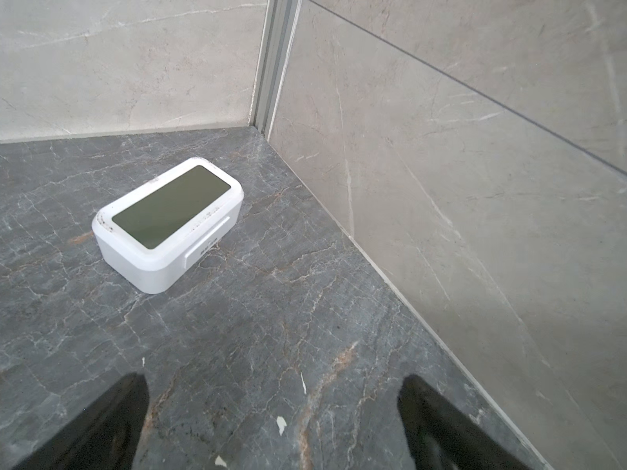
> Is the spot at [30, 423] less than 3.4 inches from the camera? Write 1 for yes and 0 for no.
0
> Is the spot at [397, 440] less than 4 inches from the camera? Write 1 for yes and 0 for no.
0
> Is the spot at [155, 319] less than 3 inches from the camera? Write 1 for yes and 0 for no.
0
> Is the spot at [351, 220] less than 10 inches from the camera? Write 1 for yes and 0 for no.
0
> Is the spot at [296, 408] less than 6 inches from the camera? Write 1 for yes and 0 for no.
0
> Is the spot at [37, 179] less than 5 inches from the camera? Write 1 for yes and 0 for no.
0
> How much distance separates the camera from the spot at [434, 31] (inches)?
roughly 11.2 inches
